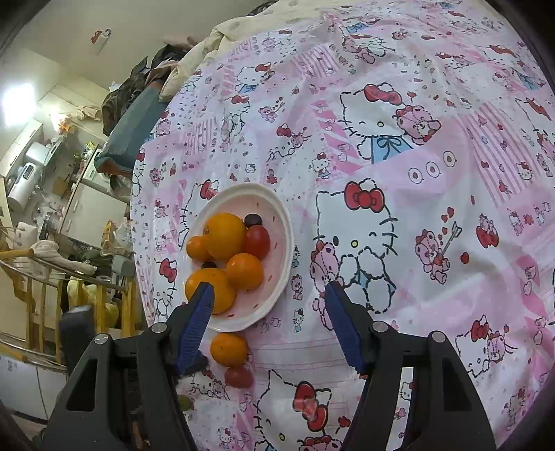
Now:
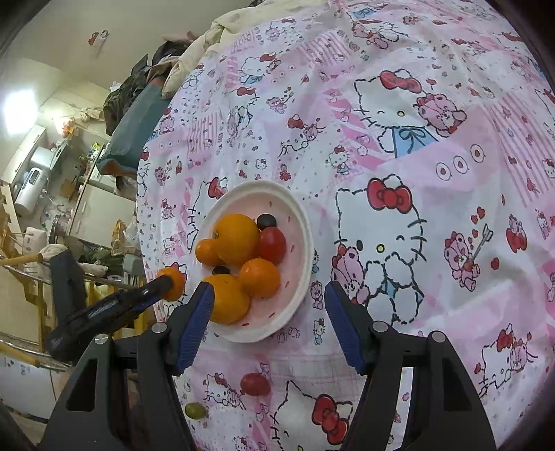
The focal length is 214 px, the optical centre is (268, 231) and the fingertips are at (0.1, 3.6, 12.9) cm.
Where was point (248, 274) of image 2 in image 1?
[234, 268]
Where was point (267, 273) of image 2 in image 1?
[252, 268]
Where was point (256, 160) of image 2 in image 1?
[246, 165]
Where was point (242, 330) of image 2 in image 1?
[227, 321]
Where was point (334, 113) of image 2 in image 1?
[319, 123]
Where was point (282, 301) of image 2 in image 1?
[265, 293]
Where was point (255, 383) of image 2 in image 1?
[239, 375]
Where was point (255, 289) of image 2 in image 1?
[241, 282]
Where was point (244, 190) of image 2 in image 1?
[234, 192]
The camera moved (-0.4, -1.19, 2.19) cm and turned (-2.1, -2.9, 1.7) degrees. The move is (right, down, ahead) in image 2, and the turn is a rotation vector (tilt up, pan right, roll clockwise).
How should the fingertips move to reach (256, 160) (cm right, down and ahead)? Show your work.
Same point in image 1: (246, 165)
Lens distortion: small
With the camera's turn undone = (246, 165) rotated by (2.1, 2.9, -1.7) degrees = (255, 157)
Disparity in y = 157 - 160 = -3 px, too small to triangulate
Depth by eye ≈ 29.7 cm
Right of the camera ≈ -1.8 cm
Down from the camera ≈ -10.1 cm
Offset = (right, down, depth) - fingertips = (-1.8, -10.1, 29.7) - (0.1, 3.6, 12.9) = (-1.9, -13.7, 16.8) cm
Is that point where the fingertips would close? no
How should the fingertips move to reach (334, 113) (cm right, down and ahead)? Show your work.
Same point in image 1: (319, 123)
Lens distortion: too large to triangulate
Depth by eye ≈ 23.4 cm
Right of the camera ≈ 8.4 cm
Down from the camera ≈ -15.0 cm
Offset = (right, down, depth) - fingertips = (8.4, -15.0, 23.4) - (0.1, 3.6, 12.9) = (8.3, -18.6, 10.5) cm
Is that point where the fingertips would close? no
